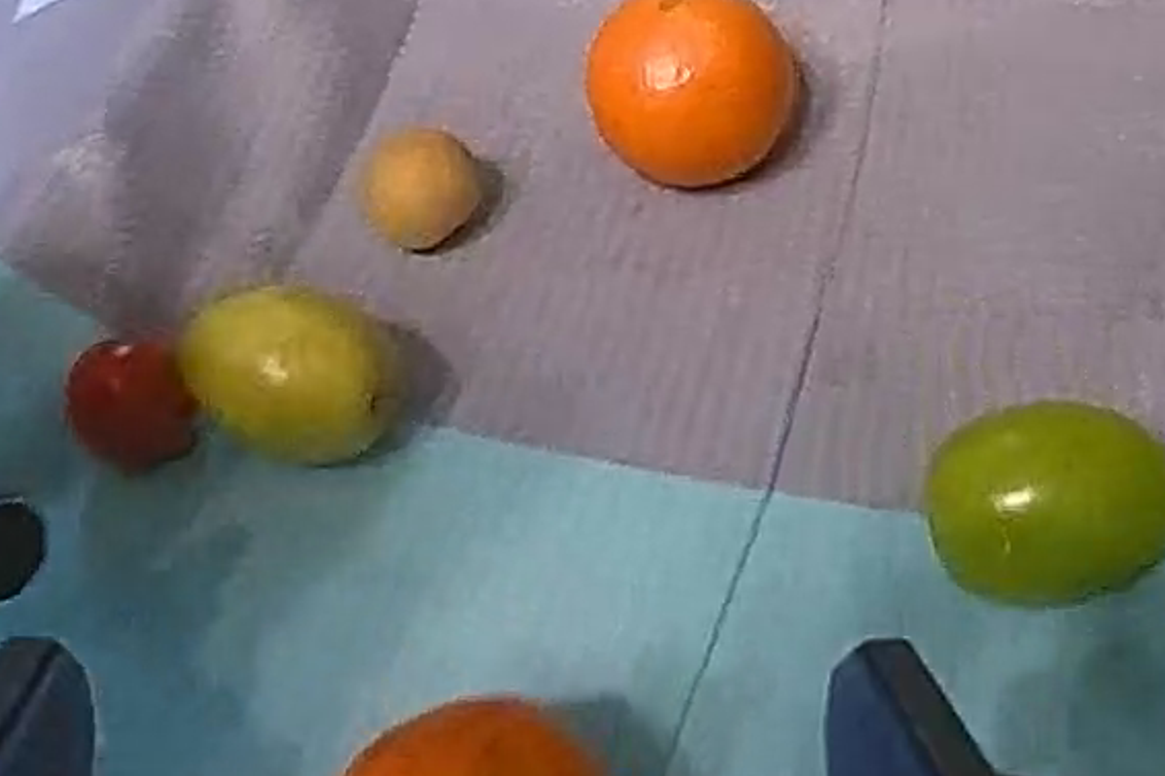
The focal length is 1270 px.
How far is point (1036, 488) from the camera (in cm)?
18.4
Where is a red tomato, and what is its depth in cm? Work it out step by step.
Location: (130, 406)
Endpoints: (98, 345), (156, 466)
Size in pixels = √((156 - 98)² + (466 - 345)²) = 134 px
Real size ≈ 2.7 cm
Depth = focal length · real size / size in pixels = 1270 · 2.7 / 134 = 25.6 cm
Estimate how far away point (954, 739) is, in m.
0.094
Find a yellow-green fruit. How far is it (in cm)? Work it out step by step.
Location: (301, 377)
Endpoints: (267, 453), (308, 288)
Size in pixels = √((308 - 267)² + (453 - 288)²) = 170 px
Real size ≈ 3.3 cm
Depth = focal length · real size / size in pixels = 1270 · 3.3 / 170 = 24.7 cm
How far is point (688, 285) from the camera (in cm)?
26.1
